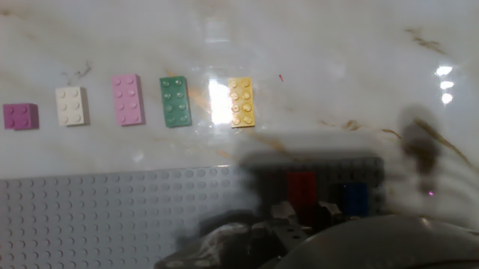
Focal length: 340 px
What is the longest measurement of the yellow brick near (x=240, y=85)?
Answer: 1.3 inches
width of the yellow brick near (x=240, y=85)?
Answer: 0.5 inches
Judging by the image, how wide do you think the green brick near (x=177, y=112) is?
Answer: 0.6 inches
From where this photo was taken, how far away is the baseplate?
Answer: 8.9 inches
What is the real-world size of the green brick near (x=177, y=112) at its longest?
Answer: 1.3 inches
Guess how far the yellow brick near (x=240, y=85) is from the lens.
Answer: 8.7 inches
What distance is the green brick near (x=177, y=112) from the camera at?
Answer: 8.7 inches
